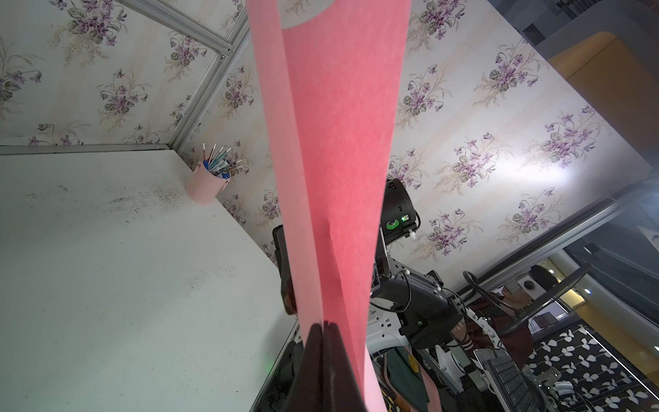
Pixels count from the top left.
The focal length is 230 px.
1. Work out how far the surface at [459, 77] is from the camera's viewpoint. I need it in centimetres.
62.6 centimetres
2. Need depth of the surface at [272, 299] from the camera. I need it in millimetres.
725 millimetres
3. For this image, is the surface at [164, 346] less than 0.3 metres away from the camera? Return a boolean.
False
